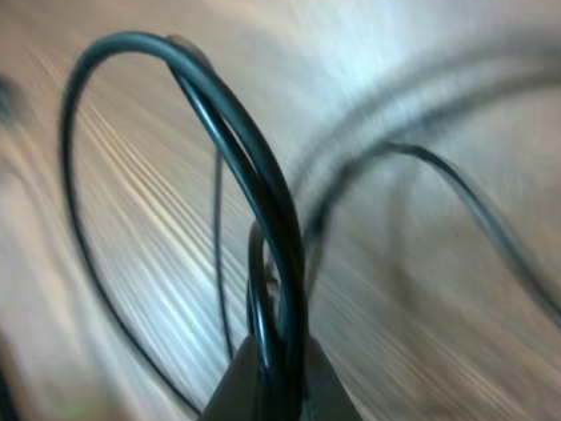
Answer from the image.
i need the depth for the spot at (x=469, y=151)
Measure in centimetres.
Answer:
18.6 centimetres.
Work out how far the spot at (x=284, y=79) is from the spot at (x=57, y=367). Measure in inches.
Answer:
10.5 inches.
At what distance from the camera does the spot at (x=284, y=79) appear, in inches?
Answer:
9.8 inches.
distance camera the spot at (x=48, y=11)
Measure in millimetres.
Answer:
442 millimetres.
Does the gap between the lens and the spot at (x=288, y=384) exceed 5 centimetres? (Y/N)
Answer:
Y.
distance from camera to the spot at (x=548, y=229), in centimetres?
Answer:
16.5 centimetres.
